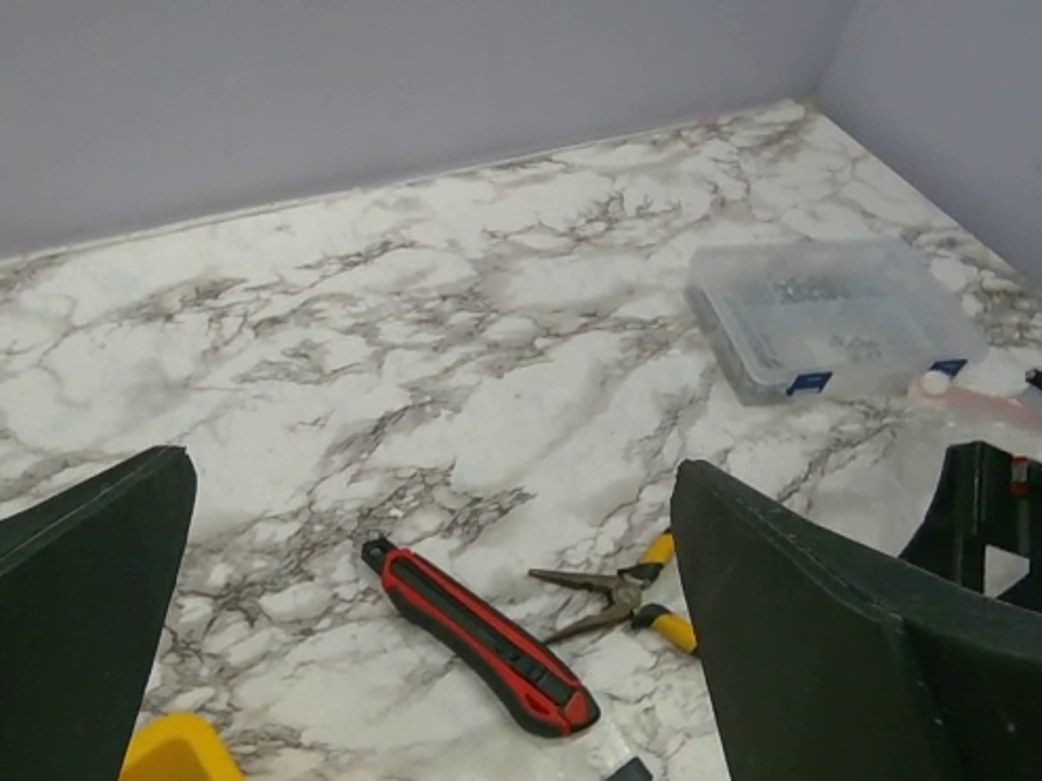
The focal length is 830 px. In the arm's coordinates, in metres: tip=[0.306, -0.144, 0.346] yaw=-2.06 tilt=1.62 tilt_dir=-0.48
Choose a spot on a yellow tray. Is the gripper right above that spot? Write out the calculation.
Yellow tray: pixel (181, 767)
Where the gripper would land: below the image
Error right in the image ≈ -0.085 m
Error up in the image ≈ 0.032 m
Image right, in the arm's axes = (cos(yaw), sin(yaw)) = (cos(-2.06), sin(-2.06)) = (-0.470, -0.883)
Image up, in the arm's axes = (-sin(yaw), cos(yaw)) = (0.883, -0.470)
Move = error right × image right + error up × image up = -0.085 × (-0.470, -0.883) + 0.032 × (0.883, -0.470) = (0.068, 0.060) m
Goal = tip + move = (0.306, -0.144) + (0.068, 0.060) = (0.374, -0.084) m
Length of the move = √(0.068² + 0.060²) = 0.091 m
Lined up (within 0.02 m)? 0.091 ≥ 0.02, so no
